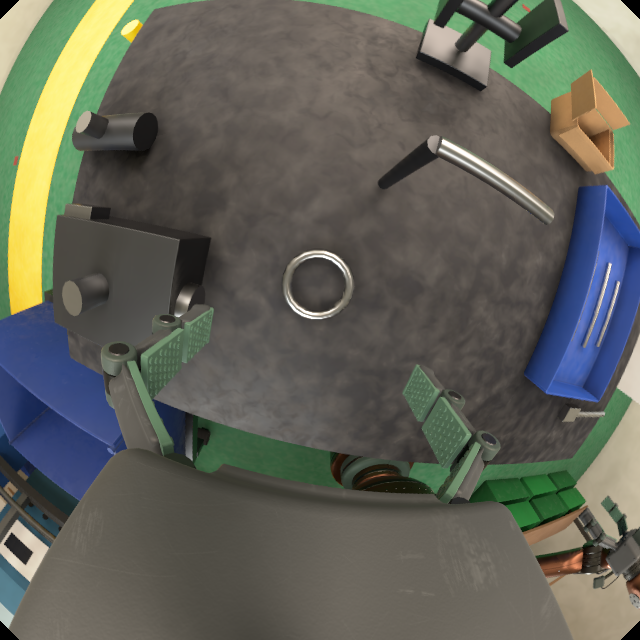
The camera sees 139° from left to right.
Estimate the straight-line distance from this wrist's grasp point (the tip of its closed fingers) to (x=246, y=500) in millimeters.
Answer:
134

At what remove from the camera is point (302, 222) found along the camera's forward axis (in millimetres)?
389

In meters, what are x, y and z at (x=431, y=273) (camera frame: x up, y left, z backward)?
(0.079, -0.188, -0.415)

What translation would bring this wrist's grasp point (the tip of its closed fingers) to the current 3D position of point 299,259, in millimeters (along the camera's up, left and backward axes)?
(114, 27, -223)

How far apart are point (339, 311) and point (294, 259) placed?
10.8 centimetres

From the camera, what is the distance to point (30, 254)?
1.095 metres

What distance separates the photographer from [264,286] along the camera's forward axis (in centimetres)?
42.0

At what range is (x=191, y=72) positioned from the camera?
0.289 meters

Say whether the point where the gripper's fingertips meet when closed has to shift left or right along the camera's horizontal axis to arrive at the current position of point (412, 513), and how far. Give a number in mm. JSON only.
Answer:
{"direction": "right", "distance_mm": 22}

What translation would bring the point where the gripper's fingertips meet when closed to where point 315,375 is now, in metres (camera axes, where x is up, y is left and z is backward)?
(-0.078, 0.004, -0.303)

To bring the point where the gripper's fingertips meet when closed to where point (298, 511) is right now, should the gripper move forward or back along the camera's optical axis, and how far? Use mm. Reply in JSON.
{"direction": "back", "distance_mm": 133}

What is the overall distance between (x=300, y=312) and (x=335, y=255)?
0.344ft

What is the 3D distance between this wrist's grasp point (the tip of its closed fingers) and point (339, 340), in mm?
284

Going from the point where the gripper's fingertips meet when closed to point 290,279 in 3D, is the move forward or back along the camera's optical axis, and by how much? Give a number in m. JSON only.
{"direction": "forward", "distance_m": 0.236}

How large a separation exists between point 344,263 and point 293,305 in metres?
0.103

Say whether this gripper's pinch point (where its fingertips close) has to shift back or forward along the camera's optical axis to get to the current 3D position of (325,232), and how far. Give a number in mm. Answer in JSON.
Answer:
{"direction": "forward", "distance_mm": 226}

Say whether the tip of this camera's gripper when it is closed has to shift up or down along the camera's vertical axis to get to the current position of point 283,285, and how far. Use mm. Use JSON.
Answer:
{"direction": "up", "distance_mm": 76}

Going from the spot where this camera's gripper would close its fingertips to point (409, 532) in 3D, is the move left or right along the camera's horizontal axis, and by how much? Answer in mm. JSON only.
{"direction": "right", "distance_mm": 20}

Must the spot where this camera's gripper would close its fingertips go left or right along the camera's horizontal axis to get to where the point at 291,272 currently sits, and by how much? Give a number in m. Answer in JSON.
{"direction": "left", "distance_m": 0.040}

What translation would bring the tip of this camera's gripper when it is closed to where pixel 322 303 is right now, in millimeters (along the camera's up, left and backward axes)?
(49, -8, -261)
